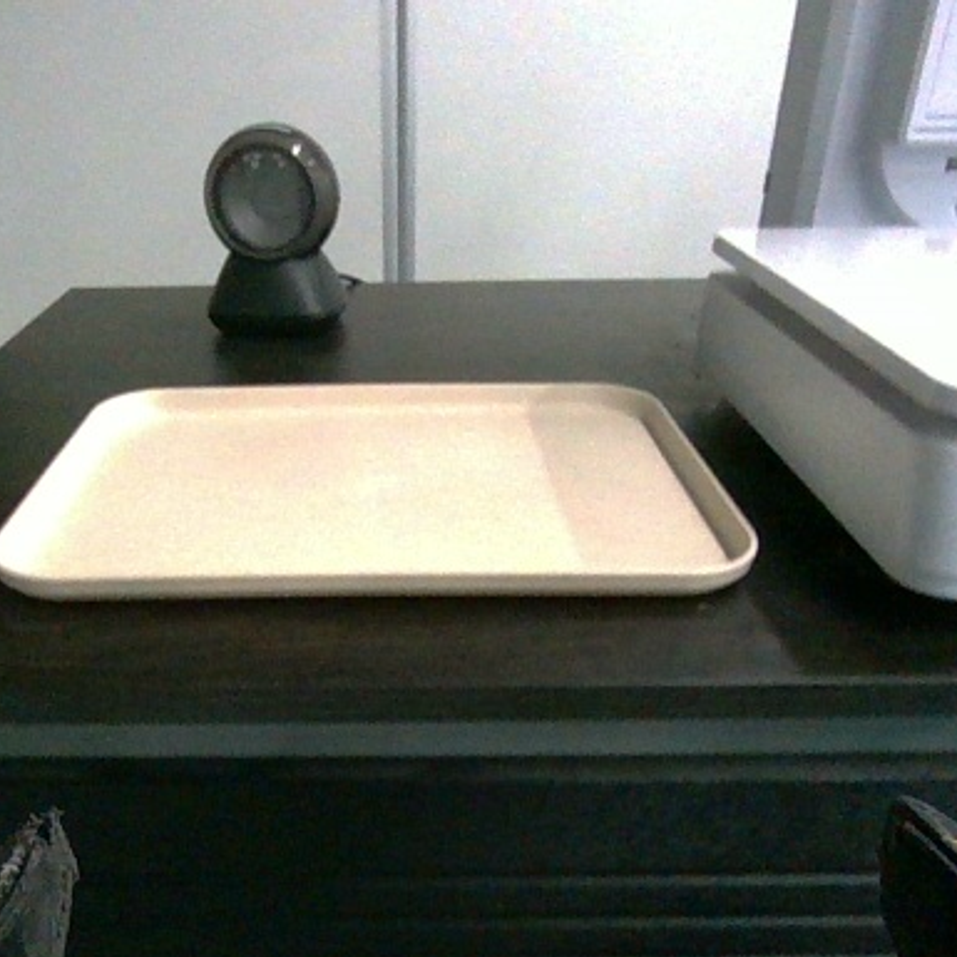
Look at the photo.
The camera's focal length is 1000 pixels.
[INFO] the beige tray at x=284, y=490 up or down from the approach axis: down
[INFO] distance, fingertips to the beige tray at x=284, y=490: 38.9 cm
